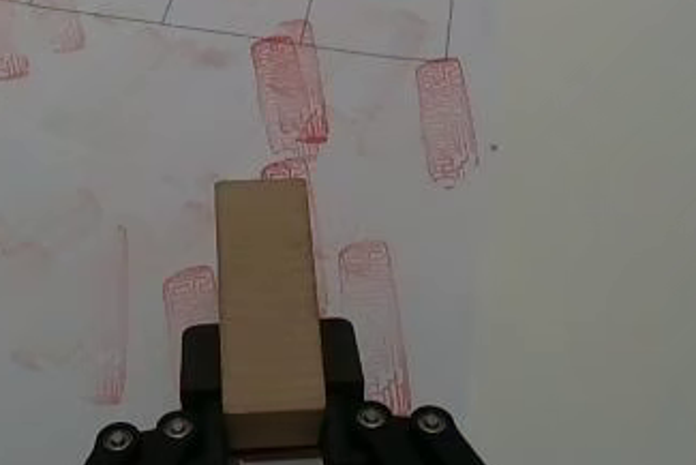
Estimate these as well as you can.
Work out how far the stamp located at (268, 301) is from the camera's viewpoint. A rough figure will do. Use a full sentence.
In this image, the depth of the stamp located at (268, 301) is roughly 16 centimetres.
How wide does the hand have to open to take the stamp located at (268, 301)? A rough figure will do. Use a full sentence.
The estimated width of the stamp located at (268, 301) is 2 centimetres.
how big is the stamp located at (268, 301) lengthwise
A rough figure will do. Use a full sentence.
The maximum extent of the stamp located at (268, 301) is roughly 5 centimetres.
